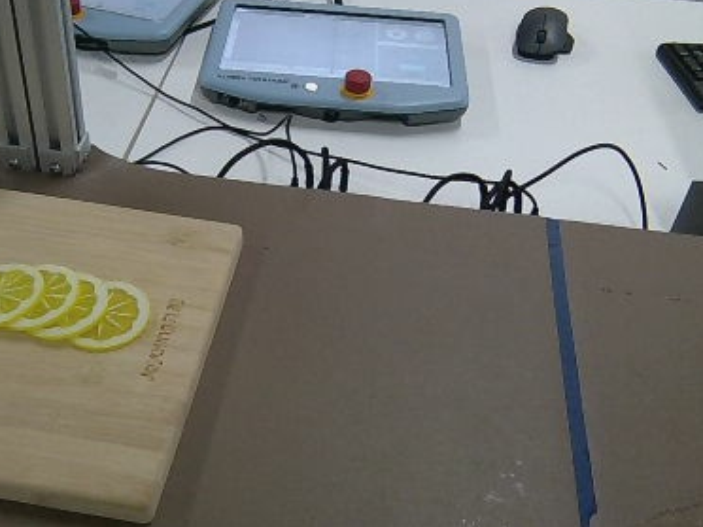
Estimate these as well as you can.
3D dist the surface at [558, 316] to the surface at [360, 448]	18.6 cm.
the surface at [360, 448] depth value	51.1 cm.
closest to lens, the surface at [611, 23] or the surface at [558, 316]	The surface at [558, 316].
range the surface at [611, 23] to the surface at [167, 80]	60.9 cm.
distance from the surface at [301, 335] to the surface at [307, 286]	4.7 cm.
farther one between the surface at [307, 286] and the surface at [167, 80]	The surface at [167, 80].
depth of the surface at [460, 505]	49.0 cm.
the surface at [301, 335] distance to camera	57.5 cm.
